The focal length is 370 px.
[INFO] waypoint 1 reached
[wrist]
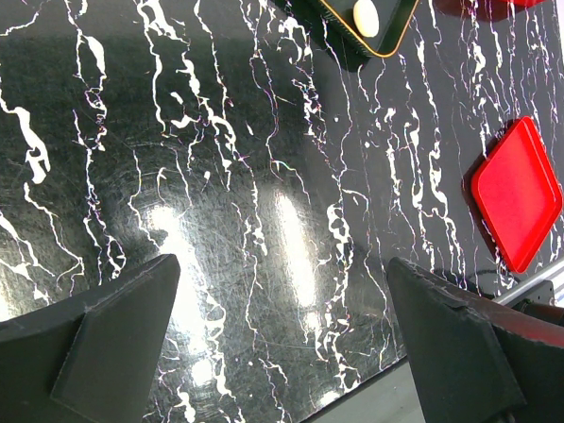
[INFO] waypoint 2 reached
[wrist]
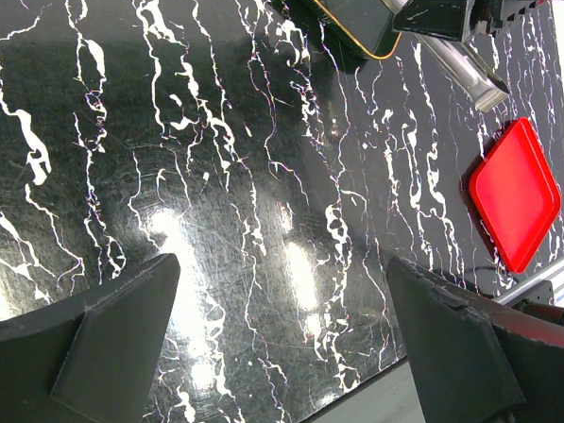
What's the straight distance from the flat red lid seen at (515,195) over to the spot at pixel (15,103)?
63.5 cm
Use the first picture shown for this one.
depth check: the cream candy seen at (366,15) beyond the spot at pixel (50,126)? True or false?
True
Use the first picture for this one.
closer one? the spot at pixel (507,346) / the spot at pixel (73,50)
The spot at pixel (507,346)
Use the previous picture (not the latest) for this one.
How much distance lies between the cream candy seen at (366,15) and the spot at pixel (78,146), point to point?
30.9 cm
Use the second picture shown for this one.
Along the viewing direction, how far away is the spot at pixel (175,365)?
30.5 cm
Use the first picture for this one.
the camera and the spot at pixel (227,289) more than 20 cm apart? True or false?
True
